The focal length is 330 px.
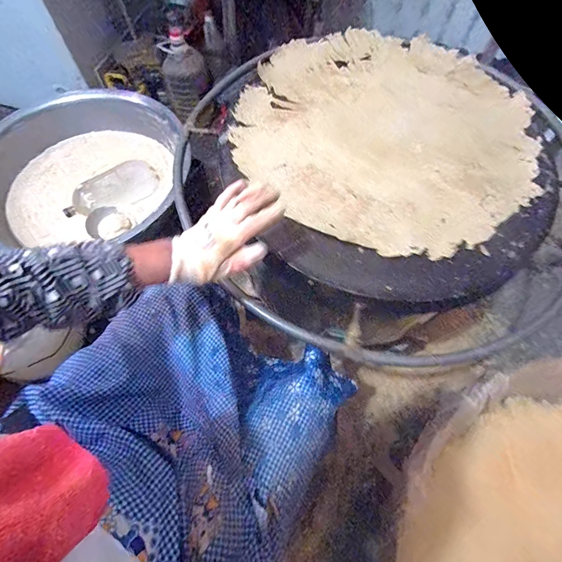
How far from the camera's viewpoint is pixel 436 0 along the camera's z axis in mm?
1296

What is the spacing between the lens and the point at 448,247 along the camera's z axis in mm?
546

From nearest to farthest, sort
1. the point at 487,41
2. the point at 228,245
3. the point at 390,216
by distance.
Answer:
the point at 228,245, the point at 390,216, the point at 487,41

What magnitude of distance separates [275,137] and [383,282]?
35.1 centimetres

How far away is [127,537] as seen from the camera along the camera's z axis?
32.7 centimetres

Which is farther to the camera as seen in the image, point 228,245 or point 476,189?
point 476,189

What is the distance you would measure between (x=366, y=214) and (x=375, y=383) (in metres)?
0.588

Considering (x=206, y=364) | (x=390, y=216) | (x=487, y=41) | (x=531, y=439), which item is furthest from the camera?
(x=487, y=41)

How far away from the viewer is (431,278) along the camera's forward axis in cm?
52.6

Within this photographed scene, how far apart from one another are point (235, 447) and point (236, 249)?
264mm

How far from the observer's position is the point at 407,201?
0.598 metres

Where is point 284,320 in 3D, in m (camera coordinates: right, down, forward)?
(0.005, 0.063, 0.529)

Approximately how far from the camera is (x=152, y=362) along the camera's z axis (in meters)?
0.519

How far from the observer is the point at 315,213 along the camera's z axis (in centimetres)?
57.8

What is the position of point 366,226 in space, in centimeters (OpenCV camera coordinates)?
(14.7, -9.4, 57.3)

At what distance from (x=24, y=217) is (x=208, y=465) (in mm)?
785

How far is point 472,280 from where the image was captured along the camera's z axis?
52.6 centimetres

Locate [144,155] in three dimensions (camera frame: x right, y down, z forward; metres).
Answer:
(-0.371, -0.342, 0.902)

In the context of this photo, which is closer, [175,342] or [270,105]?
[175,342]

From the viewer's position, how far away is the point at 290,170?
0.611 metres

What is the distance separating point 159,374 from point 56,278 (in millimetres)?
235

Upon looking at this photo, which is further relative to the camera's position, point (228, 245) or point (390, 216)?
point (390, 216)

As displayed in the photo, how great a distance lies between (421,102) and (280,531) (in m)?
0.791
